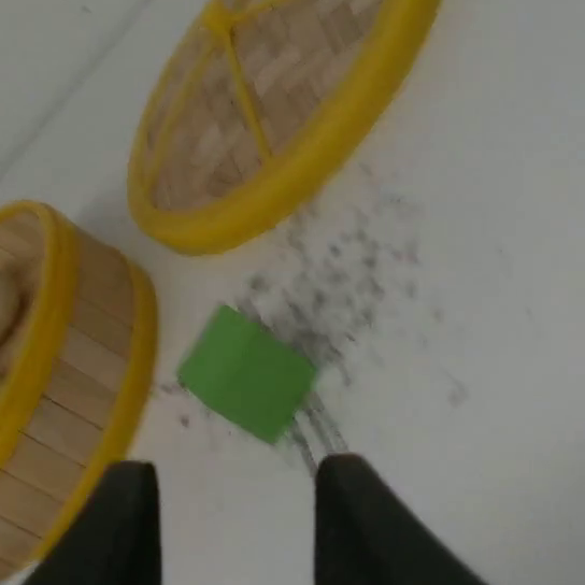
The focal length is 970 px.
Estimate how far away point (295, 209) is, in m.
0.453
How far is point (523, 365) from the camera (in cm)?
30.4
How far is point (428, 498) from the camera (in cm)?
30.7
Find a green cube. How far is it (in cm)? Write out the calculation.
Location: (245, 373)
Opposite edges: (197, 341), (297, 408)
Size in the image = √((297 − 197)² + (408 − 341)²) = 120 px
Actual size ≈ 4.7 cm
Depth = focal length × actual size / size in the image = 970 × 4.7 / 120 = 38.0 cm
